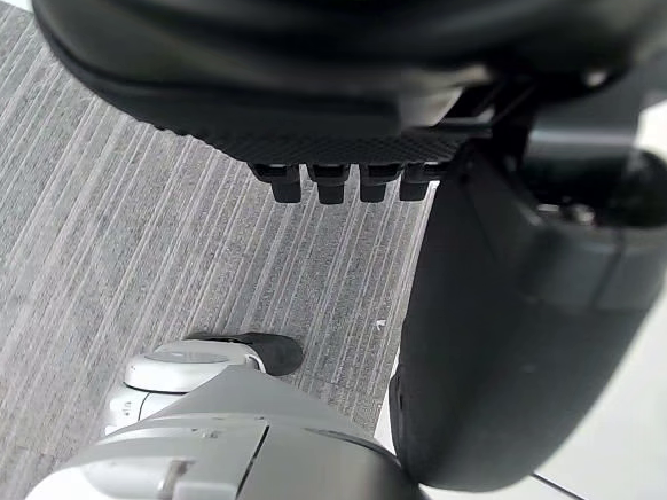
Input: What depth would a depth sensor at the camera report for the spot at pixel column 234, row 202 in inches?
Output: 24.5 inches from the camera.
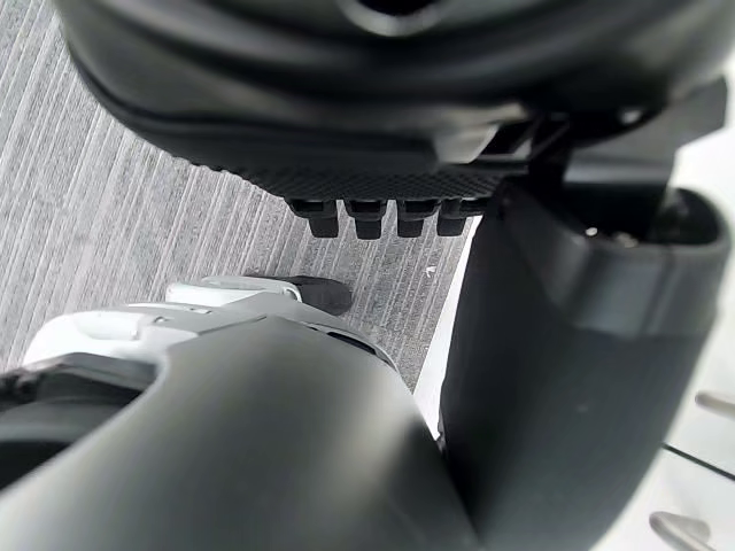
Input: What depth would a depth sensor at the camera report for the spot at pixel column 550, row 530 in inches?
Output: 2.4 inches from the camera.
